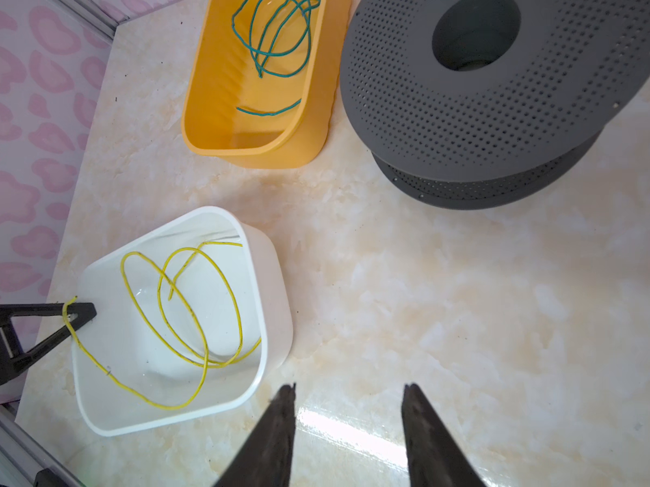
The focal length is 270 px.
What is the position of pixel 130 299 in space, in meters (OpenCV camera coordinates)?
(-0.238, 0.065, 0.359)

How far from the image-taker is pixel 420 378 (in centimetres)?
21.9

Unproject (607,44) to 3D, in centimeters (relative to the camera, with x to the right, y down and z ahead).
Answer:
(15.8, -10.5, 14.0)

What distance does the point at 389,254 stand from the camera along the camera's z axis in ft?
0.81

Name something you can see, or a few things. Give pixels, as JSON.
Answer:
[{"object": "yellow cable", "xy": [233, 315]}, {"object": "dark green cable", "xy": [268, 113]}]

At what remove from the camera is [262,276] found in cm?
23.3

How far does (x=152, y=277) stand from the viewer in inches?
14.18

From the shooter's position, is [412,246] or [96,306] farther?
[96,306]

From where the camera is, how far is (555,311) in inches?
7.23

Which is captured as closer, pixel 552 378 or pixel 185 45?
pixel 552 378

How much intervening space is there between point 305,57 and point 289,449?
36.0 centimetres

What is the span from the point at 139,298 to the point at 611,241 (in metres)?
0.48

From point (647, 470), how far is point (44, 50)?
0.96 m

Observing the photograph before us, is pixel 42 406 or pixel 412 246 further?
pixel 42 406

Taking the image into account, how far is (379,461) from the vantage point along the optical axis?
22.4 centimetres

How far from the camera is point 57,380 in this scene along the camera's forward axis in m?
0.47

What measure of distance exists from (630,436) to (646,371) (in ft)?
0.13

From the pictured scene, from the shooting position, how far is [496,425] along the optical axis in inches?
7.49
